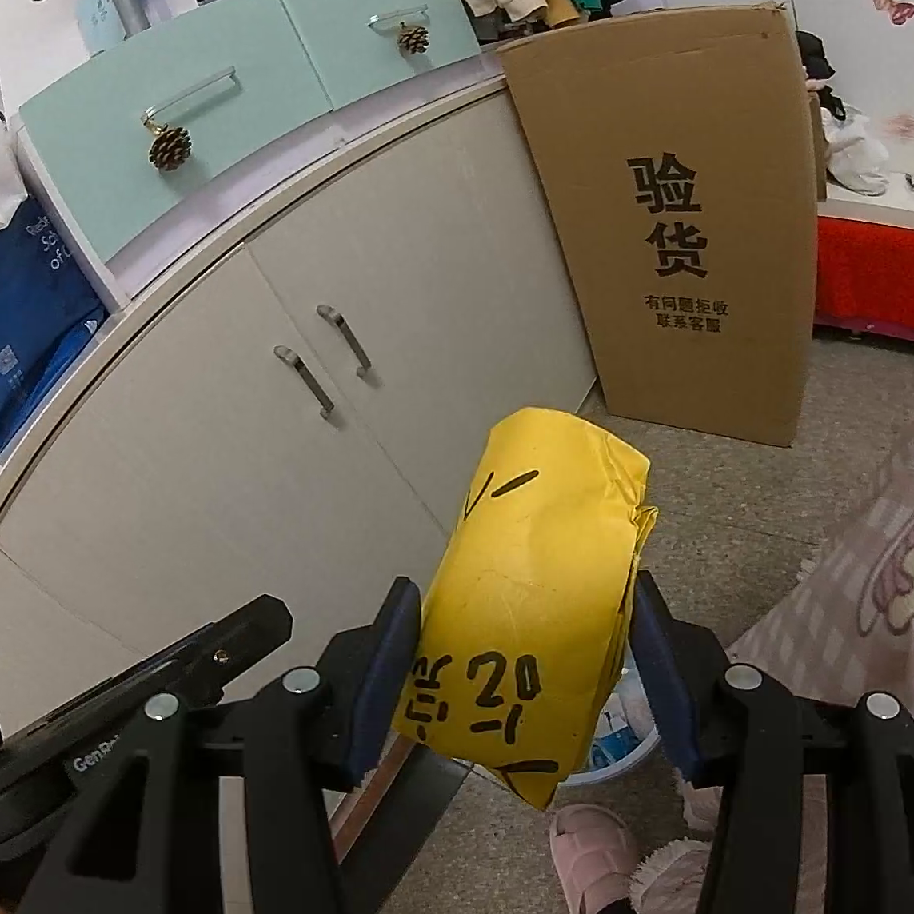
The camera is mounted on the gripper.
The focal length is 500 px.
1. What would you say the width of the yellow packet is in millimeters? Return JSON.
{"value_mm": 46}
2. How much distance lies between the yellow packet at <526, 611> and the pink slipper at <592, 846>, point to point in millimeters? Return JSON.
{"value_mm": 541}
